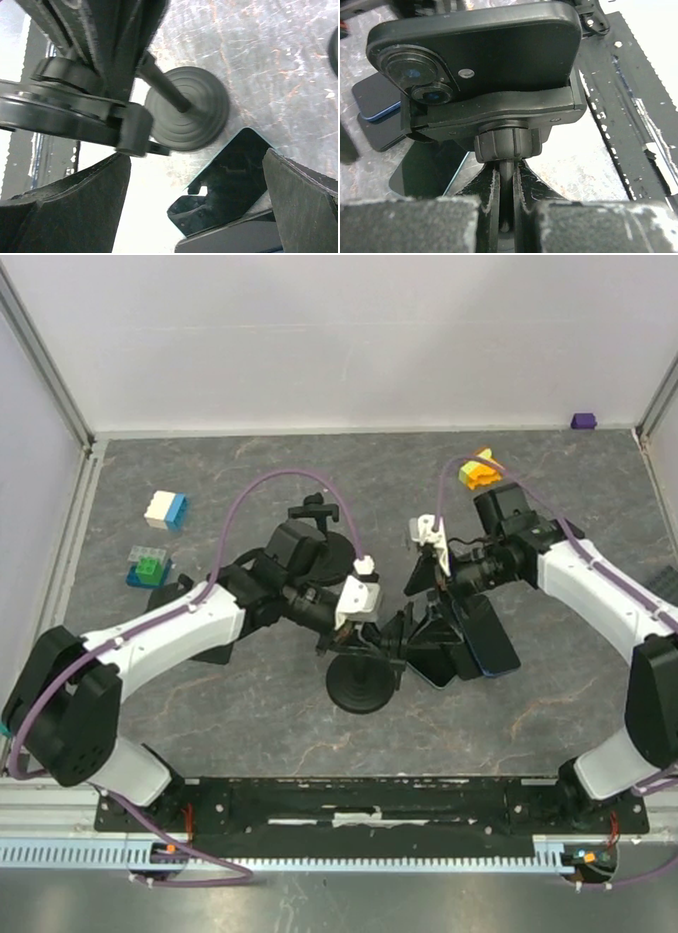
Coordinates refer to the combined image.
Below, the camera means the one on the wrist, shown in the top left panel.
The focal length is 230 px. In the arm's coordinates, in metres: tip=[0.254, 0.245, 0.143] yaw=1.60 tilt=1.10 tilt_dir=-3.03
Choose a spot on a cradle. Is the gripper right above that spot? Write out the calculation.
Cradle: pixel (61, 113)
Spot straight below the gripper: (215, 162)
Error right in the image ~ -0.030 m
Error up in the image ~ 0.006 m
Image right, in the arm's axes = (cos(yaw), sin(yaw)) = (cos(1.60), sin(1.60)) = (-0.029, 1.000)
Image up, in the arm's axes = (-sin(yaw), cos(yaw)) = (-1.000, -0.029)
Move = error right * image right + error up * image up = -0.030 * (-0.029, 1.000) + 0.006 * (-1.000, -0.029) = (-0.005, -0.030) m
New position = tip + move = (0.254, 0.245) + (-0.005, -0.030) = (0.249, 0.215) m
Distance to move = sqrt((-0.005)**2 + (-0.030)**2) = 0.030 m
Lined up (within 0.02 m)? 0.030 >= 0.02, so no
